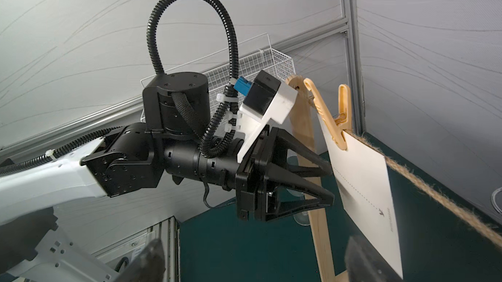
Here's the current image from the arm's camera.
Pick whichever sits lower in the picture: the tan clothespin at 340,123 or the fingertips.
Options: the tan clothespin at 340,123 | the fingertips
the fingertips
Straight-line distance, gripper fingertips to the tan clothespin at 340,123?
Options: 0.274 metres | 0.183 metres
0.183 metres
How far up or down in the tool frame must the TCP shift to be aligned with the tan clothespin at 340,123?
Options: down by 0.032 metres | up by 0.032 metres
down by 0.032 metres
